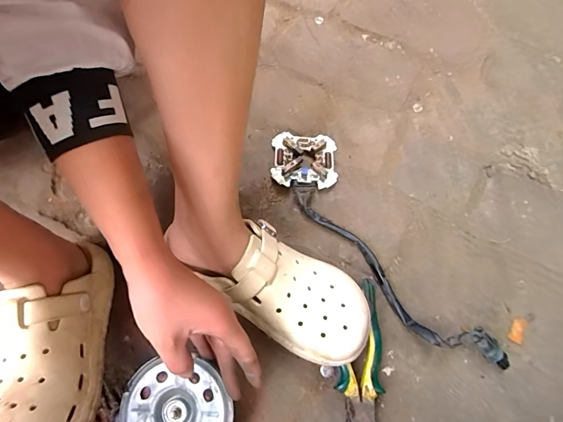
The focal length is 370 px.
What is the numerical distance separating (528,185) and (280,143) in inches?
13.13

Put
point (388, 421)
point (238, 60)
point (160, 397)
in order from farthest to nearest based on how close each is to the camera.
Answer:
point (388, 421) → point (160, 397) → point (238, 60)

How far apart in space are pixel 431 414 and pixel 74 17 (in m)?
0.495

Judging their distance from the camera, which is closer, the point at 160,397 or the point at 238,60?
the point at 238,60

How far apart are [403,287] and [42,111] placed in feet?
1.374

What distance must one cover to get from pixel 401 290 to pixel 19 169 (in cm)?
54.6

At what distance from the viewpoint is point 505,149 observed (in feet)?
1.795

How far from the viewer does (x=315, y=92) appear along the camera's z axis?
0.584m

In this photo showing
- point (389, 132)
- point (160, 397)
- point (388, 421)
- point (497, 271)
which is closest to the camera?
point (160, 397)

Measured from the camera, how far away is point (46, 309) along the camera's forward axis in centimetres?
33.0

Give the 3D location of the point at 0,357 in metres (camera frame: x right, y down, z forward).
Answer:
(-0.258, 0.135, 0.318)

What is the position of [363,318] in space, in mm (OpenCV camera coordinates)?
(82, 109, 384)

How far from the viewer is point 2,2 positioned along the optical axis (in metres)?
0.223

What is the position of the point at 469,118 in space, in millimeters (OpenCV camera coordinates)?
(274, -137, 573)

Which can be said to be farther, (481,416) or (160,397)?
(481,416)

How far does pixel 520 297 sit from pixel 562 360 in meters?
0.075

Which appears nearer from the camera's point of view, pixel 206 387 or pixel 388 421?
pixel 206 387

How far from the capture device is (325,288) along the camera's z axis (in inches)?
15.79

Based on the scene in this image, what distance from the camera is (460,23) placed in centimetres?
64.2

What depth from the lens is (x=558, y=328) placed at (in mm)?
452

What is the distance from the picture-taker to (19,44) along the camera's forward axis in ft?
0.775

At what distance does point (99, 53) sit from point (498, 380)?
0.508 meters

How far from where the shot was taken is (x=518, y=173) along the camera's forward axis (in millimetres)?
531
